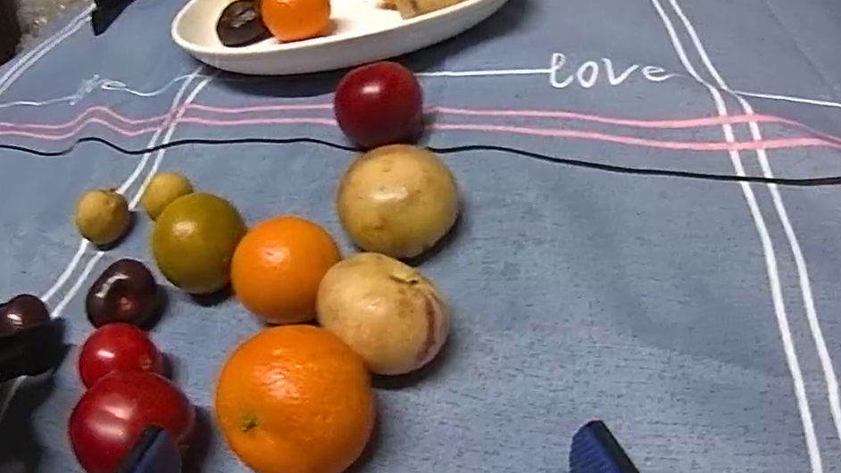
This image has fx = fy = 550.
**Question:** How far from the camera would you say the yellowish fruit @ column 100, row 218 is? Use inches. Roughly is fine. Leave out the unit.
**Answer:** 9

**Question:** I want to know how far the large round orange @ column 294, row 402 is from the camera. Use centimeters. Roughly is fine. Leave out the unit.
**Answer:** 13

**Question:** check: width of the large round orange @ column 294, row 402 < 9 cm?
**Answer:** Yes.

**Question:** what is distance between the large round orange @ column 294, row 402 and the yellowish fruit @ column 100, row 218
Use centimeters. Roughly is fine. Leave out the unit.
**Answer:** 16

